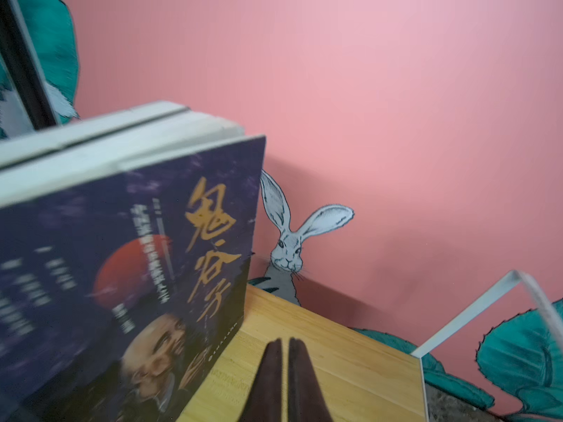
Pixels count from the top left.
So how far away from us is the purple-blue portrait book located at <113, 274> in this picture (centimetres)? 10.4 centimetres
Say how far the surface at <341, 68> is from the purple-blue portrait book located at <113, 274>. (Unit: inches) 11.6 inches
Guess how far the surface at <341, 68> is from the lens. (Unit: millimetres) 283 millimetres
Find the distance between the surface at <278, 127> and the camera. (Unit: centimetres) 34.2 centimetres
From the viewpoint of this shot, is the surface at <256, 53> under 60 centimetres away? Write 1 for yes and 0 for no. 1
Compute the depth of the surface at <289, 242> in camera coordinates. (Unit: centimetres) 43.7 centimetres
